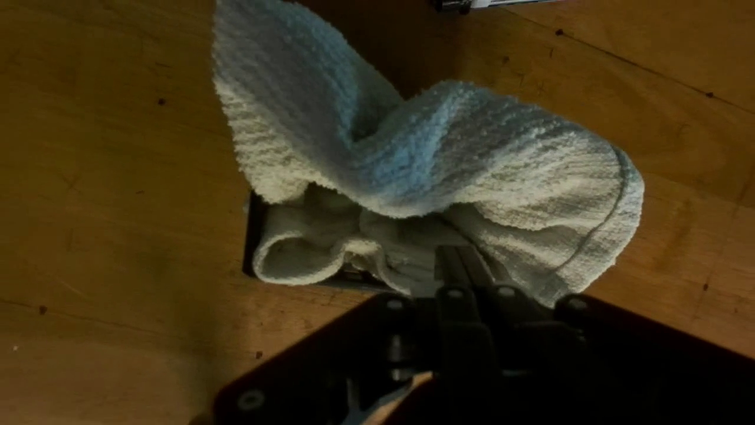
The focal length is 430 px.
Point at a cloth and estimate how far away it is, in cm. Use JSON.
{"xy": [391, 176], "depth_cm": 15.3}
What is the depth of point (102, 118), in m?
0.293
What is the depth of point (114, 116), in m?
0.294
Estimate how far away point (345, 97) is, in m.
0.150
